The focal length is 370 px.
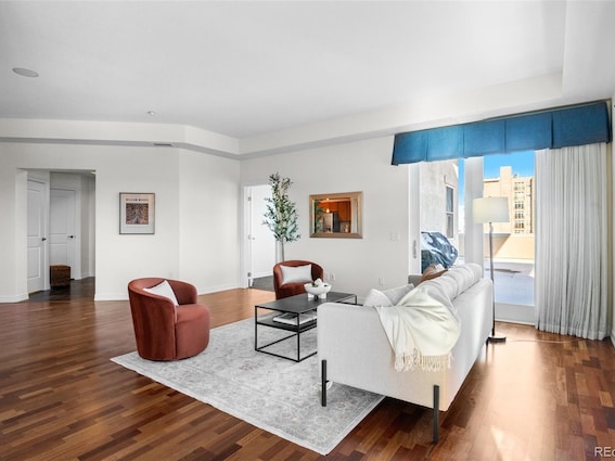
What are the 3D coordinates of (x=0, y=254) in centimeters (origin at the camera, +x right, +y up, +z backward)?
(-509, -40, -630)

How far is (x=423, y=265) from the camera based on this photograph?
5546 millimetres

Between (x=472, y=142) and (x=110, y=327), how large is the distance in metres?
5.18

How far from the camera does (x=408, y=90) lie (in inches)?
180

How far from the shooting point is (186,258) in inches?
265

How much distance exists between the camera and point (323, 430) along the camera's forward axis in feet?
7.41

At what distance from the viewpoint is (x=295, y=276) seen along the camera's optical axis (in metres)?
5.57

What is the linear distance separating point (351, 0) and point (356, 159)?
10.7 feet

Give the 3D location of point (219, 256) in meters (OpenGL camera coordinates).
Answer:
(-1.71, -0.51, -7.30)

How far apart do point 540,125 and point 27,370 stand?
19.1 feet

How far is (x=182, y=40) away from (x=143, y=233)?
13.1ft

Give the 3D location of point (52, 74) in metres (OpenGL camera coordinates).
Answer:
(-2.81, 1.73, -4.18)

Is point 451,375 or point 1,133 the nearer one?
point 451,375

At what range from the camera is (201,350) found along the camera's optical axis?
143 inches

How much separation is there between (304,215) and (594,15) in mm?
4798

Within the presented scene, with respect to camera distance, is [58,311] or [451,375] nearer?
[451,375]

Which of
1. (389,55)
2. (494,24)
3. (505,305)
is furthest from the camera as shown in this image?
(505,305)

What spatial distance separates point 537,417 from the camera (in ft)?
7.85

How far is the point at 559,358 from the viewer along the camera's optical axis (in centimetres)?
343

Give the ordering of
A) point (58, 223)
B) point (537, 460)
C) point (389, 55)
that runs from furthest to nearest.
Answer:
point (58, 223) → point (389, 55) → point (537, 460)

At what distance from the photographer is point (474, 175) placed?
16.2 ft

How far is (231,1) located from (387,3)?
120cm

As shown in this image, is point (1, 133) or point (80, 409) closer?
point (80, 409)
